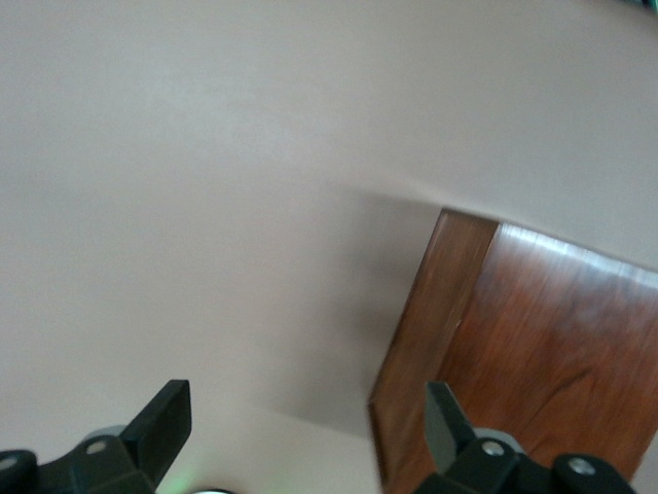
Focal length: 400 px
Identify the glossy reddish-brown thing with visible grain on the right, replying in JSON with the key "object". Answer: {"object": "box-like wooden object"}
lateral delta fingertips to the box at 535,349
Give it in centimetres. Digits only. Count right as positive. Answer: +22.5
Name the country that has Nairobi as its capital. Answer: Nairobi is the capital of Kenya.
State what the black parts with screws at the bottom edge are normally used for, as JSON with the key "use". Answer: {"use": "grasping and holding objects"}
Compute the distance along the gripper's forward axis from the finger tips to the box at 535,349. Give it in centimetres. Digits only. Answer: 25.1
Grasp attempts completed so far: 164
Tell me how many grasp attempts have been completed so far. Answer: 164 grasp attempts
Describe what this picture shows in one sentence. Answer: A glossy reddish-brown wooden box-like object sits on a plain pale grey surface, with the black fingers of a gripper visible along the bottom edge.
